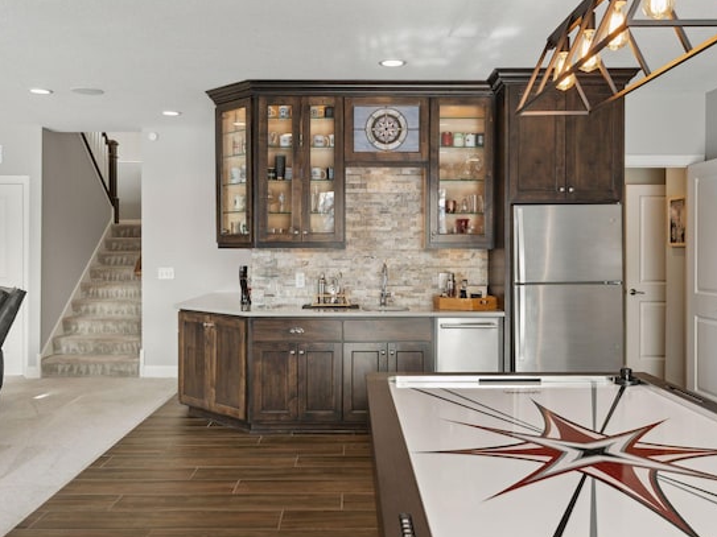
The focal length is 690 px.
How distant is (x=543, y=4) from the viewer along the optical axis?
3.57m

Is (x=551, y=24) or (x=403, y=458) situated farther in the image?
(x=551, y=24)

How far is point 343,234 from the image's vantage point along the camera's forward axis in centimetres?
528

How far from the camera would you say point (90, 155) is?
8.56 meters

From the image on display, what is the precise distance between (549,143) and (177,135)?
3.91 m

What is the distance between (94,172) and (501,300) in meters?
5.86

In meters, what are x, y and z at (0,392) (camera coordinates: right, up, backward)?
(-3.33, -1.16, -6.38)

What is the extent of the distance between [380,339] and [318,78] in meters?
2.00

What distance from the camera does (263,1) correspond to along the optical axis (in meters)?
3.54

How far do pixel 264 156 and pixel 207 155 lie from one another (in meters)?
2.05

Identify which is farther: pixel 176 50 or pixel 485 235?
pixel 485 235

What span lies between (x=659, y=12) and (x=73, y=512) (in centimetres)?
339

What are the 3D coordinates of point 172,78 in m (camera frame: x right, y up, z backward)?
(-1.38, 1.41, -5.06)

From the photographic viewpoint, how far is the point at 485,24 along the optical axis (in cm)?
389

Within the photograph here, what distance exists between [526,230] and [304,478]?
2.33 meters

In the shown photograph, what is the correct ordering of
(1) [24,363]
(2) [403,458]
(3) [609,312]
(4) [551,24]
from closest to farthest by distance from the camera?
1. (2) [403,458]
2. (4) [551,24]
3. (3) [609,312]
4. (1) [24,363]

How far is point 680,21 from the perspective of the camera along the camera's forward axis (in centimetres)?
162

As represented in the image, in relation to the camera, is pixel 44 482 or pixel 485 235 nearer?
pixel 44 482

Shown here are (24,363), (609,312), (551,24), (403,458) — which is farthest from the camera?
(24,363)

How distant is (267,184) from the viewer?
208 inches

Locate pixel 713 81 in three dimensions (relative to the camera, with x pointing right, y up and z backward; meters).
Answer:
(2.67, 1.41, -5.18)

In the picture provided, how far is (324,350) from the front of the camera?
5.02 metres

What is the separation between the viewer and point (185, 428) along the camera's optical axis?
5178 mm
